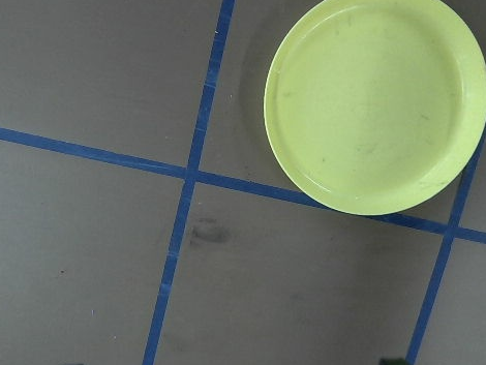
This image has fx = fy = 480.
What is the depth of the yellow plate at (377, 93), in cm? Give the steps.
Actual size: about 18.4 cm
Edges: (278, 50), (474, 148)
Size in pixels = sqrt((474 - 278)^2 + (148 - 50)^2) = 219 px
Distance = focal length * actual size / size in pixels = 480 * 18.4 / 219 = 40.3 cm
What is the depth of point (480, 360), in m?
0.449
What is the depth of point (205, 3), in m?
0.391
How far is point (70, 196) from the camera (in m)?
0.416
